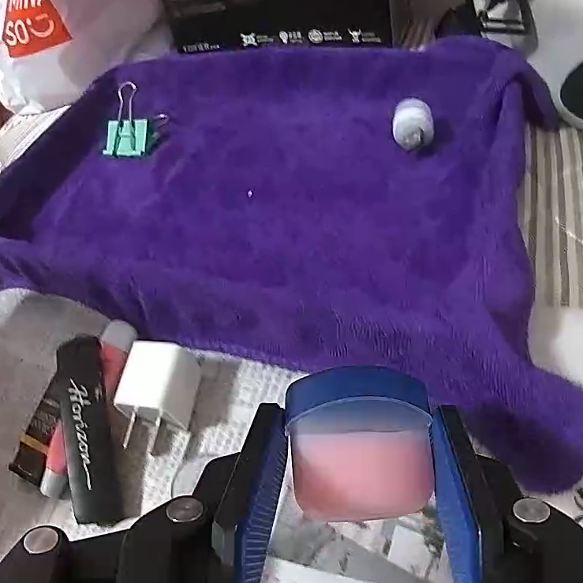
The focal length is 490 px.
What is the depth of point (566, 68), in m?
0.242
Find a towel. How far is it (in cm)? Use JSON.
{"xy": [275, 229], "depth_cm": 24.6}
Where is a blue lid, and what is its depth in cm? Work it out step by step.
Pixel: (345, 383)
Opposite edges: (285, 397), (425, 388)
Size in the image = sqrt((425 - 285)^2 + (397 - 388)^2) = 140 px
Real size ≈ 3.5 cm
Distance = focal length * real size / size in the image = 490 * 3.5 / 140 = 12.2 cm
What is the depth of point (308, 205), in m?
0.254
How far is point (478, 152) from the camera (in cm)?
26.3
